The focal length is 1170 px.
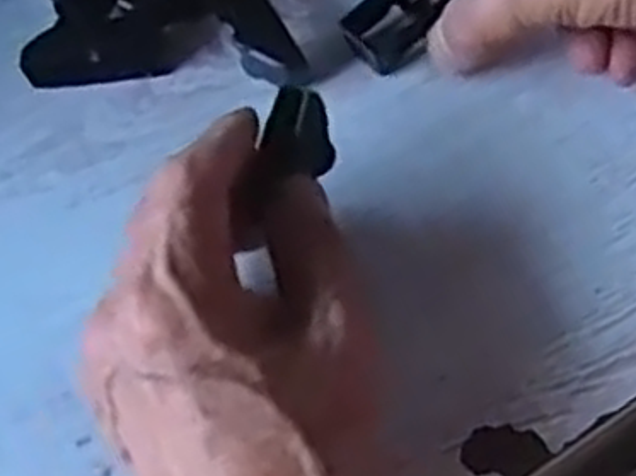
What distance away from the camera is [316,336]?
0.325m

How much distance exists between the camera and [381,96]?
0.433 metres

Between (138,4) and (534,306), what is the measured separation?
7.26 inches

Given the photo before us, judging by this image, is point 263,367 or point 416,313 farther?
point 416,313

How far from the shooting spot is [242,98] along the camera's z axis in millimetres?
438

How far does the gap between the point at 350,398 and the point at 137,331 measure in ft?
0.200

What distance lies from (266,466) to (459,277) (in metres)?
0.119

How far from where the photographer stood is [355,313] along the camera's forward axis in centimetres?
34.2

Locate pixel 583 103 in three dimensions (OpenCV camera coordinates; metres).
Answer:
(0.097, -0.049, 0.419)

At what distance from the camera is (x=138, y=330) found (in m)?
0.316

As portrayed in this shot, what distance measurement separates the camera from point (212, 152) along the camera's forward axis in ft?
1.125

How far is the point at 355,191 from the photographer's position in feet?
1.381

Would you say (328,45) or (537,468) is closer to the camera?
(537,468)

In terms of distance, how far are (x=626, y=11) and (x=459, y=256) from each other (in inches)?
4.04

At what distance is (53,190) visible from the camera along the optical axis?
437 mm

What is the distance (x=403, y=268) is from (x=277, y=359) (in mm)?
99

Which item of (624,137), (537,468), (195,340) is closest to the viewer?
(195,340)

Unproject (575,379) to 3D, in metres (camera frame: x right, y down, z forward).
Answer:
(0.085, 0.047, 0.378)

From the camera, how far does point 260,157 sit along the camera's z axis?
0.369m

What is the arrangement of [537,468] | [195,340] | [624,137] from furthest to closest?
1. [624,137]
2. [537,468]
3. [195,340]

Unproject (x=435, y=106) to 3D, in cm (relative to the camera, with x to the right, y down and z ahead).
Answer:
(4.3, -4.8, 42.8)

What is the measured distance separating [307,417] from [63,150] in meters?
0.174

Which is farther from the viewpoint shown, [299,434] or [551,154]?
[551,154]
